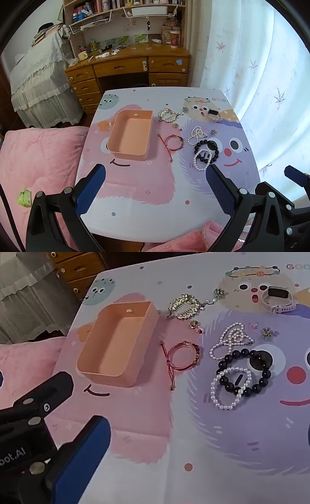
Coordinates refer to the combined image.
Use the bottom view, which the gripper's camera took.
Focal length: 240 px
What's the depth to the cartoon-print table @ 247,469? Measure in centimetres. Number only.
=> 30.2
Tell which is farther away: the surface at 258,367 or the empty peach box @ 117,345.
=> empty peach box @ 117,345
Which of these two is further from the camera: the surface at 114,454, the surface at 162,334?
=> surface at 162,334
the surface at 27,309 further from lens than the pale watch @ 280,300
(Y/N)
=> Y
Along the viewing direction, how far away is the surface at 154,438? Measure in centimetres. Number only.
=> 38.0
depth of the surface at 10,347
Measure in centimetres. Number only.
=> 96.7
Depth estimate for the surface at 198,353, please. Measure in centimetres. Number only.
=> 41.4
